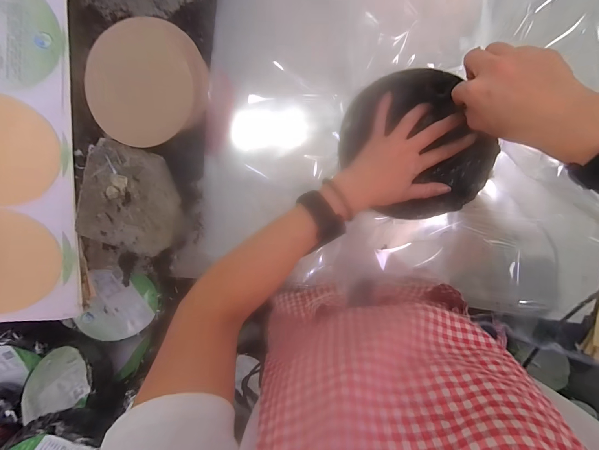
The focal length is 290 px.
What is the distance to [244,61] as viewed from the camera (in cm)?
41.1

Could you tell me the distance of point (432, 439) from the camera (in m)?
0.185

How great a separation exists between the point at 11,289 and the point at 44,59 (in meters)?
0.363

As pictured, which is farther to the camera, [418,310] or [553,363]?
[553,363]

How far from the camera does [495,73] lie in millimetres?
268

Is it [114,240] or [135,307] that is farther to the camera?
[135,307]

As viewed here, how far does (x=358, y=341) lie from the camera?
0.240 m

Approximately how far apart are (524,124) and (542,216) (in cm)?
29.3

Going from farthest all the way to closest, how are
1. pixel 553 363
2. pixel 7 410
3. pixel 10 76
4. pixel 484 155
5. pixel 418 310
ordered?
pixel 553 363
pixel 7 410
pixel 10 76
pixel 484 155
pixel 418 310

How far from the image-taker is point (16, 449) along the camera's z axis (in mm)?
422

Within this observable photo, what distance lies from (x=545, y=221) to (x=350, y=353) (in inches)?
17.11

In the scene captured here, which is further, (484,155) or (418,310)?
(484,155)

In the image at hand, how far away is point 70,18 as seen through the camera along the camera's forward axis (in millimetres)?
419

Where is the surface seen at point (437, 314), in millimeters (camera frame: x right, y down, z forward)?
(128, 82, 270)

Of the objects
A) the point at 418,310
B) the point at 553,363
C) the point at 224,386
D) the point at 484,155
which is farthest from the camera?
the point at 553,363

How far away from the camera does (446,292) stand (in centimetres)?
39.2

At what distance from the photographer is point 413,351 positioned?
9.64 inches

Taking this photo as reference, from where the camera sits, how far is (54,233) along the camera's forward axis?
1.442ft

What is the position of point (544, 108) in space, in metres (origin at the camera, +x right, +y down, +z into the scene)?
(0.203, -0.096, 0.242)

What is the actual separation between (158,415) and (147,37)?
394 mm

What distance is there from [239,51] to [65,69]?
0.256m

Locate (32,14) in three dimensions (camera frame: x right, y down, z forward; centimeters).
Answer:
(-36.7, -28.9, 40.1)

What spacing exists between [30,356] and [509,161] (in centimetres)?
95.6
